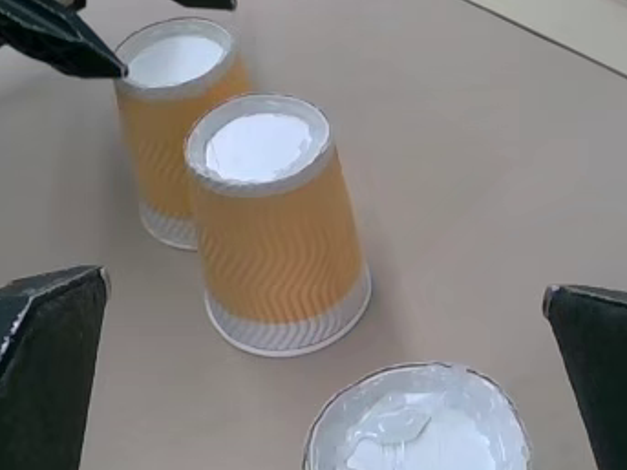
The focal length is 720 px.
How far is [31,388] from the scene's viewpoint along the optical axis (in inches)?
2.76

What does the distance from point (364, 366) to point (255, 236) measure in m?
0.069

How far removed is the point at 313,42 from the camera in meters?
0.450

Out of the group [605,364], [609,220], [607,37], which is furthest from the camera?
[607,37]

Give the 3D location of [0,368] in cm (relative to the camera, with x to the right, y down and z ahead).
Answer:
(-2.8, 1.2, 6.4)

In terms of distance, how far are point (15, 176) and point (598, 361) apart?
1.174ft

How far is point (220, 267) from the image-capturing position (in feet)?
0.906

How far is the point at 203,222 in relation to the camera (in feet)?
0.873

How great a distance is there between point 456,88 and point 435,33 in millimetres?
58

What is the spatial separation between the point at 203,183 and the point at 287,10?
10.54 inches

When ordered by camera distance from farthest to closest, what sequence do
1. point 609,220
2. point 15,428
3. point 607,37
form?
point 607,37 → point 609,220 → point 15,428

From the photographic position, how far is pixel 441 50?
1.411ft

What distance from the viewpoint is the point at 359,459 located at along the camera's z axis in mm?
167

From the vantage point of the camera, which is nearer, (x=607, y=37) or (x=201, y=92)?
(x=201, y=92)

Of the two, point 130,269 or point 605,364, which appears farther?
point 130,269

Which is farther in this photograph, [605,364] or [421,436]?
[421,436]

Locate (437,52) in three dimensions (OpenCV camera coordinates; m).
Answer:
(0.072, -0.106, 0.429)

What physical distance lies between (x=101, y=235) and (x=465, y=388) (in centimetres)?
22.4

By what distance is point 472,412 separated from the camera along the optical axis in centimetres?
17.1

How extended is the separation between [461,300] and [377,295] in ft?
0.113

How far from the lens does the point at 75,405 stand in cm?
8.4

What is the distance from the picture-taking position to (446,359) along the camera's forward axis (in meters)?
0.281

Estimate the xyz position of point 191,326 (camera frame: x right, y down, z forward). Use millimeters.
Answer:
(-52, 38, 304)
